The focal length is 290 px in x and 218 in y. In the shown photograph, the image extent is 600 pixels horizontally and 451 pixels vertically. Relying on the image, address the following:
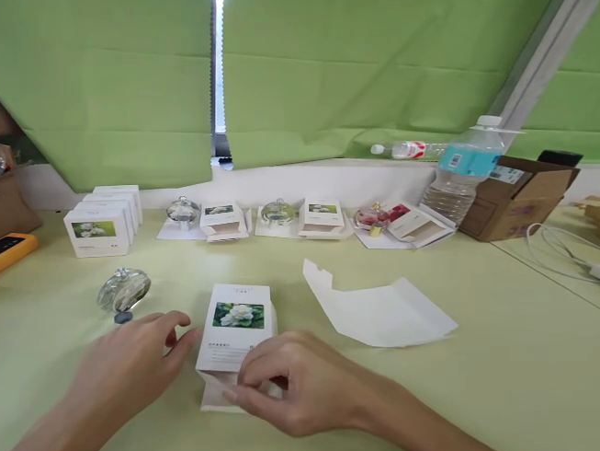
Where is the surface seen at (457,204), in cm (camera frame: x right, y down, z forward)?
(31.3, -6.5, 65.9)

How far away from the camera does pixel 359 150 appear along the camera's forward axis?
2.425 feet

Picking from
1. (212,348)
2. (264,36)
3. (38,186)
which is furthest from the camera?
(38,186)

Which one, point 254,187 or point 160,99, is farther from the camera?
point 254,187

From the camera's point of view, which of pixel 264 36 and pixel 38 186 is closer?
pixel 264 36

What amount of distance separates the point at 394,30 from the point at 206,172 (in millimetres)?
529

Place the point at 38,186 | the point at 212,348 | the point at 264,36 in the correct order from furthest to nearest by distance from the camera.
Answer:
the point at 38,186 > the point at 264,36 > the point at 212,348

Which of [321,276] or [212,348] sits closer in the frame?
[212,348]

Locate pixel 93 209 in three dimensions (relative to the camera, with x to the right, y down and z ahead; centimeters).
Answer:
(-33.7, -3.1, 41.9)

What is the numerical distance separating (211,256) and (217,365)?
234 millimetres

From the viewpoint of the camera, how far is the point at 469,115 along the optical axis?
2.494 feet

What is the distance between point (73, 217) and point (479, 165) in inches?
27.73

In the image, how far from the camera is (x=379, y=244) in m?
0.623

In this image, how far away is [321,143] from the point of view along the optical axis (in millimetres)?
666

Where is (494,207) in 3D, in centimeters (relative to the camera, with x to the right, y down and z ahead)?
(37.6, -5.7, 65.3)

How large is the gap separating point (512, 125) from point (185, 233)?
84.9 cm

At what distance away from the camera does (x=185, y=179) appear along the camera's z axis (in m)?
0.571

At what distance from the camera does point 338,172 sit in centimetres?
66.0

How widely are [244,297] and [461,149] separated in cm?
51.9

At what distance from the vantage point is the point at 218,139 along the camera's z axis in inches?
24.42

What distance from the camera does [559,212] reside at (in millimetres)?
914

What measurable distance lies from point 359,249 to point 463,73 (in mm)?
575

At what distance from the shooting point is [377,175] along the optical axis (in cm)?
69.3
